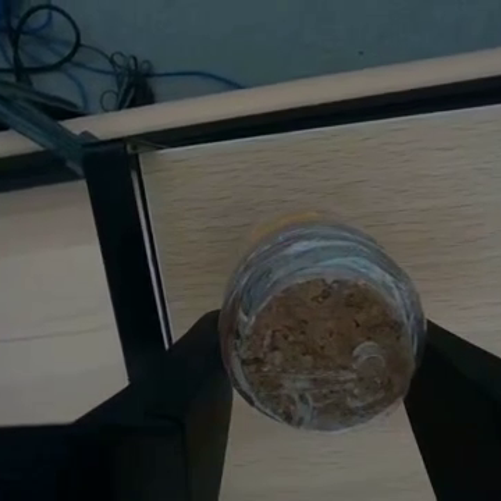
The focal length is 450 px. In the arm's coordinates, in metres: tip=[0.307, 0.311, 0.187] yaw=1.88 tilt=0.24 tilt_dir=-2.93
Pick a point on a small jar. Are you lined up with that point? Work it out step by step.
Small jar: at (322, 322)
Going straight down, the gripper lands at: (321, 333)
Gap right in the picture ≈ -0.002 m
Gap up in the picture ≈ 0.010 m
Picture right, in the arm's axes = (cos(yaw), sin(yaw)) = (cos(1.88), sin(1.88)) = (-0.304, 0.953)
Picture up, in the arm's axes = (-sin(yaw), cos(yaw)) = (-0.953, -0.304)
Move = gap right × picture right + gap up × picture up = -0.002 × (-0.304, 0.953) + 0.010 × (-0.953, -0.304) = (-0.009, -0.005) m
Target = tip + move = (0.307, 0.311) + (-0.009, -0.005) = (0.298, 0.306) m
Length of the move = √((-0.009)² + (-0.005)²) = 0.010 m
Lined up (within 0.02 m)? 0.010 < 0.02, so yes
